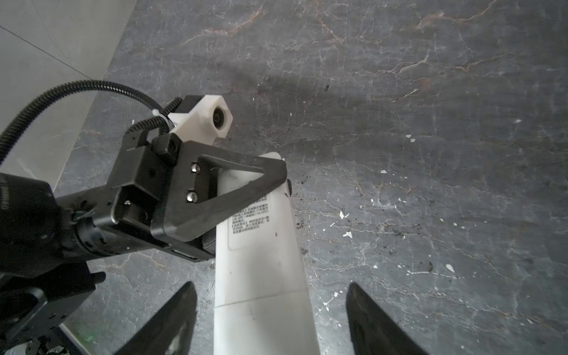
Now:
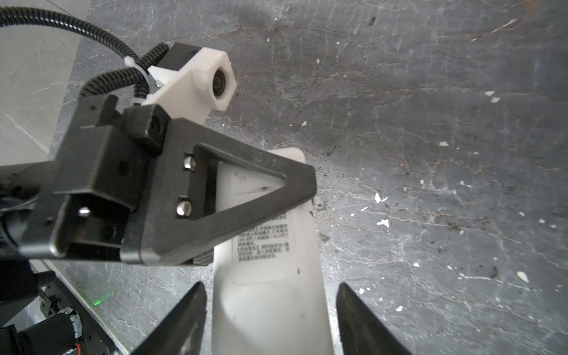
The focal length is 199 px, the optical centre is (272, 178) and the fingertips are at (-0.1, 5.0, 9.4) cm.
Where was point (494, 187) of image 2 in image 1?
[421, 201]
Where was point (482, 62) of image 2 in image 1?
[401, 115]
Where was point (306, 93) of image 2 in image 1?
[283, 137]
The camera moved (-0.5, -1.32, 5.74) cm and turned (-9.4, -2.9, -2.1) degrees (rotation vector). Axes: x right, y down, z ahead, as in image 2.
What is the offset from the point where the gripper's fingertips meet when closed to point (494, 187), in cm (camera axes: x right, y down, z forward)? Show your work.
In image 1: (421, 201)
Lens distortion: small
Corrected for the turn = (421, 201) rotated by (9.4, 2.9, 2.1) degrees = (436, 174)
Disparity in x = 436 - 494 = -58 px
Pixels from centre = 436 - 272 = 164 px
Depth = (focal length * move right - pixels from centre * move ahead) / disparity = (199 * (-0.5) - 164 * 5.74) / (-58) = (-99.5 - 941.36) / (-58) = -1040.86 / (-58) = 17.9 cm
Right of the camera = (x - centre x) * depth / focal length = (494 - 272) * 17.9 / 199 = 20.0 cm
Down from the camera = (y - centre y) * depth / focal length = (187 - 178) * 17.9 / 199 = 0.8 cm
From the fingertips = (right, down, depth) - fingertips = (20.0, 0.8, 17.9) - (-0.1, 5.0, 9.4) = (20.1, -4.2, 8.5) cm
Between the fingers? no
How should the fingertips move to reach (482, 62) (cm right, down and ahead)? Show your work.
In image 1: (401, 115)
Lens distortion: small
Corrected for the turn = (401, 115) rotated by (9.4, 2.9, 2.1) degrees = (429, 79)
Disparity in x = 429 - 482 = -53 px
Pixels from centre = 429 - 272 = 157 px
Depth = (focal length * move right - pixels from centre * move ahead) / disparity = (199 * (-0.5) - 157 * 5.74) / (-53) = (-99.5 - 901.18) / (-53) = -1000.68 / (-53) = 18.9 cm
Right of the camera ~ 20.0 cm
Down from the camera ~ -10.3 cm
From the fingertips = (right, down, depth) - fingertips = (20.0, -10.3, 18.9) - (-0.1, 5.0, 9.4) = (20.1, -15.3, 9.5) cm
Between the fingers? no
